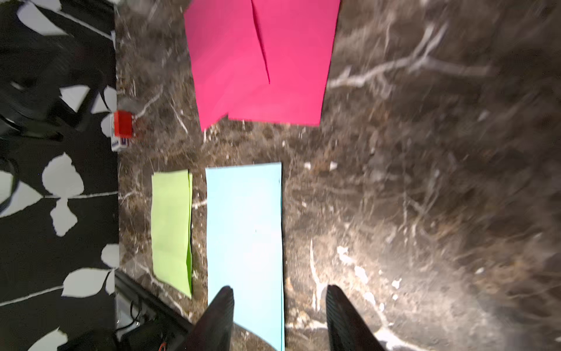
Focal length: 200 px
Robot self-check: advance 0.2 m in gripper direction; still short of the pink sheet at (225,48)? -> Yes
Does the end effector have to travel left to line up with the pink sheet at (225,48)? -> Yes
